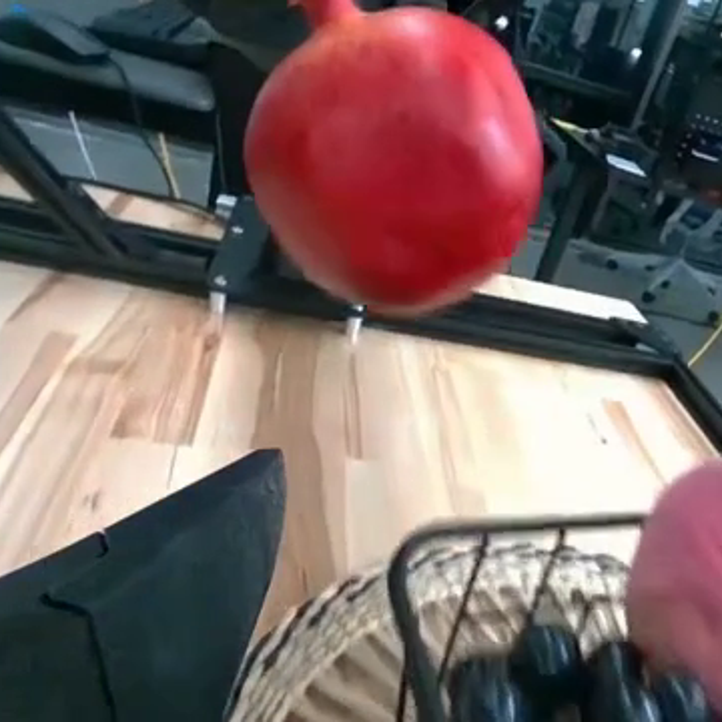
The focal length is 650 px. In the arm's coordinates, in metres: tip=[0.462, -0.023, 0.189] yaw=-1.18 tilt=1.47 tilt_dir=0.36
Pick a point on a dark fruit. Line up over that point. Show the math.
Dark fruit: pixel (548, 664)
Where the gripper would land: (420, 708)
Offset right in the image: about 0.033 m
Offset up in the image: about 0.021 m
Image right, in the arm's axes = (cos(yaw), sin(yaw)) = (cos(-1.18), sin(-1.18)) = (0.381, -0.925)
Image up, in the arm's axes = (-sin(yaw), cos(yaw)) = (0.925, 0.381)
Move = offset right * image right + offset up * image up = 0.033 * (0.381, -0.925) + 0.021 * (0.925, 0.381) = (0.032, -0.023) m
Target = tip + move = (0.462, -0.023) + (0.032, -0.023) = (0.494, -0.046) m
Distance to move = sqrt(0.032^2 + (-0.023)^2) = 0.039 m
Lined up already (within 0.02 m)? 0.039 >= 0.02, so no
